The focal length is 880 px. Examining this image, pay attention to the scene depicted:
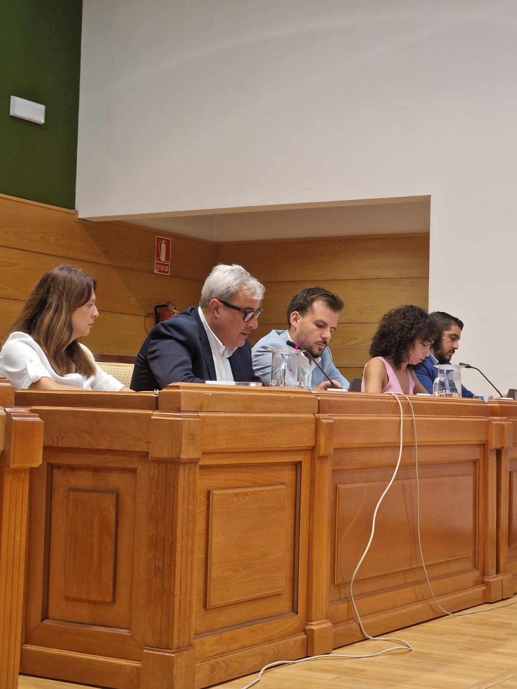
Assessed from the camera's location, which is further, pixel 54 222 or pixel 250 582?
pixel 54 222

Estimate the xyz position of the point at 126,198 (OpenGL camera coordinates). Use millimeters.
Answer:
(-854, 947, -5684)

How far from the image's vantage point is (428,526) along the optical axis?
2750 millimetres

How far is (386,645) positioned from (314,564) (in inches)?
14.6

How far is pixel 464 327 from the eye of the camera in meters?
4.61

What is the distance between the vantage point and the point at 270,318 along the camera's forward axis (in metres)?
6.78

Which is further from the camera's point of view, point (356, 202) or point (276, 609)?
point (356, 202)

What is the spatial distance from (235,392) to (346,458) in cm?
48

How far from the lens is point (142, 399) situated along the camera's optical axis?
1.98 m

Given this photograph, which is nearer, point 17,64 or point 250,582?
point 250,582

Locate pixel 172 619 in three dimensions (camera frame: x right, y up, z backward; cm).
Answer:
(-18, -58, -184)

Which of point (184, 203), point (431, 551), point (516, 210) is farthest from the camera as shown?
point (184, 203)

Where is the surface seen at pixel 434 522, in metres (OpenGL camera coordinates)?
(0.56, -0.56, -2.78)

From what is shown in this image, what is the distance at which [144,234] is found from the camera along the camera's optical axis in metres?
6.34

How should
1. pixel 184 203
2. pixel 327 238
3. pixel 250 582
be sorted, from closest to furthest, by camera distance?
pixel 250 582 < pixel 184 203 < pixel 327 238

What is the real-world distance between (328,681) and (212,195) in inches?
149

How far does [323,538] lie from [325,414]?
0.32m

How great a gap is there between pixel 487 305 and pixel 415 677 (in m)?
2.81

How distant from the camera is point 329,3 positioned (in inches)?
200

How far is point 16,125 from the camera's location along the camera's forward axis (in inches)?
215

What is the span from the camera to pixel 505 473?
125 inches

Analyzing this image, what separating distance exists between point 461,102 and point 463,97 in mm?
31

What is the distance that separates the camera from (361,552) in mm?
2438
